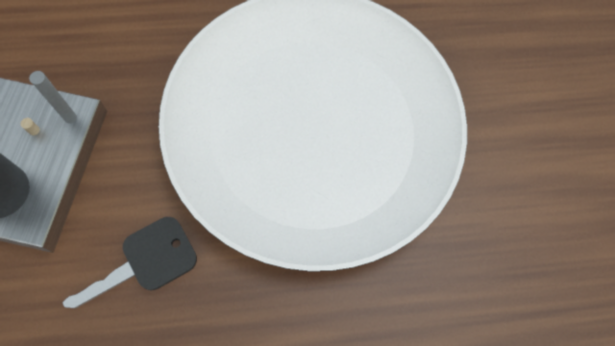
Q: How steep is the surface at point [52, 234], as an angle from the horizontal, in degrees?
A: 89
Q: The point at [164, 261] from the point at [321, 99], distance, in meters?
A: 0.103
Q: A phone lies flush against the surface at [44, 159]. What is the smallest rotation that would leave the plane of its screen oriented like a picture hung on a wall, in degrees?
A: 90
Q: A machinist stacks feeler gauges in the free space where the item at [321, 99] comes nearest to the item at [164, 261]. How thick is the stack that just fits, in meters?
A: 0.012
